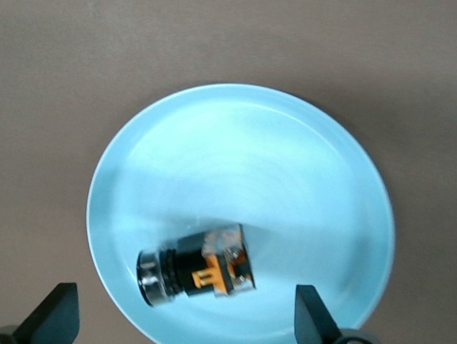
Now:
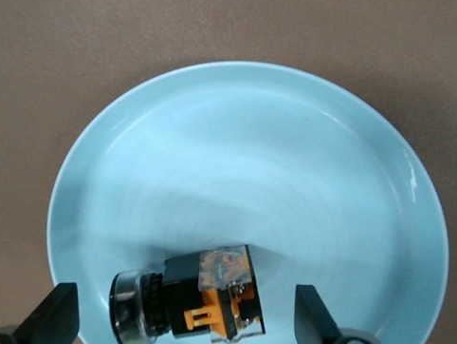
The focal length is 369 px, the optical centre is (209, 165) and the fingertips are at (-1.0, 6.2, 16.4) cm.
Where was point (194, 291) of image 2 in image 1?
[199, 258]
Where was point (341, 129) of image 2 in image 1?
[308, 130]
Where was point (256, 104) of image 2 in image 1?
[241, 114]
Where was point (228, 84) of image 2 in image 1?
[217, 100]
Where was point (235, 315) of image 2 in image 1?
[231, 274]
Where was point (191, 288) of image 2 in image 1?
[197, 257]
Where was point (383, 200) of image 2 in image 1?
[344, 184]
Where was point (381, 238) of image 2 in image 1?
[345, 215]
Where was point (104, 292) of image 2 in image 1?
[132, 263]
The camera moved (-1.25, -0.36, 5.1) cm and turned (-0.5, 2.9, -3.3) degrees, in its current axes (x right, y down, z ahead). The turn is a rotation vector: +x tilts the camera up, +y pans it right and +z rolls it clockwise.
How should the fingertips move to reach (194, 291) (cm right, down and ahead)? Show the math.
Match in image 1: (199, 258)
Lens distortion: small
Corrected for the turn = (199, 258) rotated by (0.5, -2.9, 3.3) degrees = (175, 254)
Parallax in y = 254 - 291 = -37 px
Pixels from centre = 254 - 165 = 89 px
Depth = (focal length * move down - pixels from centre * move ahead) / parallax = (369 * (-0.36) - 89 * 5.1) / (-37) = (-132.84 - 453.9) / (-37) = -586.74 / (-37) = 15.9 cm
Right of the camera = (x - centre x) * depth / focal length = (194 - 209) * 15.9 / 369 = -0.6 cm
Down from the camera = (y - centre y) * depth / focal length = (291 - 165) * 15.9 / 369 = 5.4 cm
From the fingertips = (right, down, depth) - fingertips = (-0.6, 5.4, 15.9) - (-1.0, 6.2, 16.4) = (0.4, -0.8, -0.5) cm
Between the fingers? yes
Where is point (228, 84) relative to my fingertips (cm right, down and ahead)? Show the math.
Match in image 1: (217, 100)
Lens distortion: small
Corrected for the turn = (217, 100) rotated by (0.5, -2.9, 3.3) degrees = (202, 97)
Parallax in x = 202 - 228 = -26 px
Pixels from centre = 202 - 209 = -7 px
Depth = (focal length * move right - pixels from centre * move ahead) / parallax = (369 * (-1.25) - (-7) * 5.1) / (-26) = (-461.25 - (-35.7)) / (-26) = -425.55 / (-26) = 16.4 cm
Right of the camera = (x - centre x) * depth / focal length = (228 - 209) * 16.4 / 369 = 0.8 cm
Down from the camera = (y - centre y) * depth / focal length = (84 - 165) * 16.4 / 369 = -3.6 cm
From the fingertips = (right, down, depth) - fingertips = (0.8, -3.6, 16.4) - (-1.0, 6.2, 16.4) = (1.8, -9.8, 0.0) cm
Between the fingers? no
